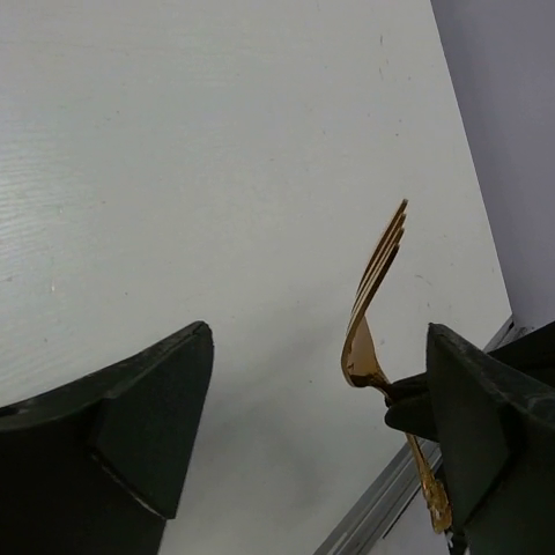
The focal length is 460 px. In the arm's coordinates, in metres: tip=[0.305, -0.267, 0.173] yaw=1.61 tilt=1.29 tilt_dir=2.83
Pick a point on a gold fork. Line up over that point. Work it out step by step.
Gold fork: at (361, 369)
Spot straight below the gripper: (106, 357)
Error right in the image ≈ 0.015 m
Error up in the image ≈ -0.012 m
Image right, in the arm's axes = (cos(yaw), sin(yaw)) = (cos(1.61), sin(1.61)) = (-0.039, 0.999)
Image up, in the arm's axes = (-sin(yaw), cos(yaw)) = (-0.999, -0.039)
Move = error right × image right + error up × image up = 0.015 × (-0.039, 0.999) + (-0.012) × (-0.999, -0.039) = (0.011, 0.015) m
New position = tip + move = (0.305, -0.267) + (0.011, 0.015) = (0.316, -0.252) m
Distance to move = √(0.011² + 0.015²) = 0.019 m
Lined up before moving (within 0.02 m)? 0.019 < 0.02, so yes
